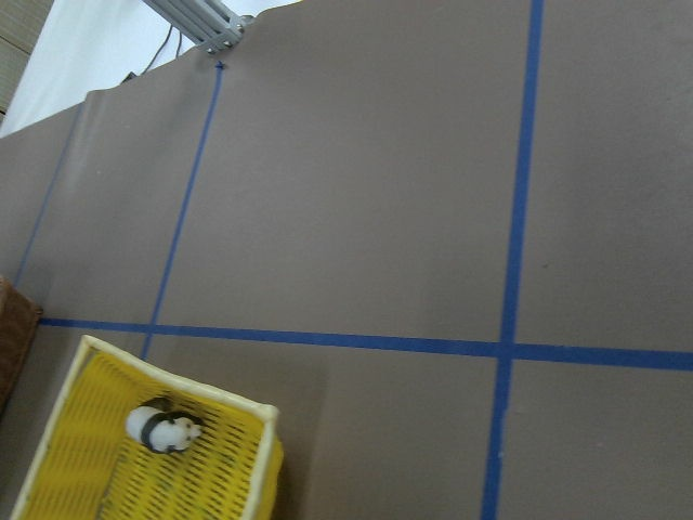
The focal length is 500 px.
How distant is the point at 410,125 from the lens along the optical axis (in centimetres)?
42.8

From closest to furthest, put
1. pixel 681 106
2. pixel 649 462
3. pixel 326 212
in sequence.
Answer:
1. pixel 649 462
2. pixel 681 106
3. pixel 326 212

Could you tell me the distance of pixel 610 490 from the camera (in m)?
0.27

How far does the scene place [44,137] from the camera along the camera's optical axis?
2.542ft

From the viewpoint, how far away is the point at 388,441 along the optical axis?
34.2 centimetres

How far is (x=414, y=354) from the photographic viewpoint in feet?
1.17

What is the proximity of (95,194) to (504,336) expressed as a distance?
0.55 meters

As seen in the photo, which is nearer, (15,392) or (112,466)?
(112,466)

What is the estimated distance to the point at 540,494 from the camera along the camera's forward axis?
0.29 meters

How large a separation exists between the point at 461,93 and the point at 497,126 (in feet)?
0.16

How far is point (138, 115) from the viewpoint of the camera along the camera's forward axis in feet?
2.17

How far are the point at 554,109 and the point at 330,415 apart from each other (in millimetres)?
279

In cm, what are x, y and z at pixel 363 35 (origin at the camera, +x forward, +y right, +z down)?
(50.0, 1.7, -22.3)

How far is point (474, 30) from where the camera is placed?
0.43 metres

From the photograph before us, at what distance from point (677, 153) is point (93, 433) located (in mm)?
537

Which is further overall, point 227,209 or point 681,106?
point 227,209

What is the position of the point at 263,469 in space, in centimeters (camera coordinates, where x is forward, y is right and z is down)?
(33.0, -5.5, 14.0)

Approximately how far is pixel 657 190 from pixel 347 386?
0.808 feet

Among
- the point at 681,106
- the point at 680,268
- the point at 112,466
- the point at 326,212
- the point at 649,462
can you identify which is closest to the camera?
the point at 649,462

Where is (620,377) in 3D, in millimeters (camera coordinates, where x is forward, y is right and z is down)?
(290, 159, 69)

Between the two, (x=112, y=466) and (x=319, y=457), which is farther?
(x=112, y=466)

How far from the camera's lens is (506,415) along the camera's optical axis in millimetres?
312

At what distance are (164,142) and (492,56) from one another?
39.7 cm
